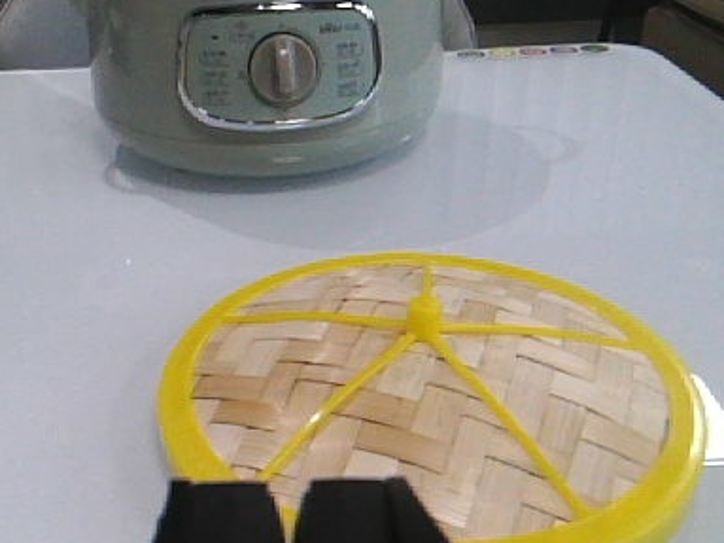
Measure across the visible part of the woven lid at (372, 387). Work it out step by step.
Real size: about 21.5 cm
Endpoints: (193, 326), (692, 496)
Size in the image = sqrt((692 - 193)^2 + (496 - 326)^2) = 527 px
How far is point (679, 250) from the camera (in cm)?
51.9
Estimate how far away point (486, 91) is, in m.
0.767
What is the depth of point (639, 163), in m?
0.626
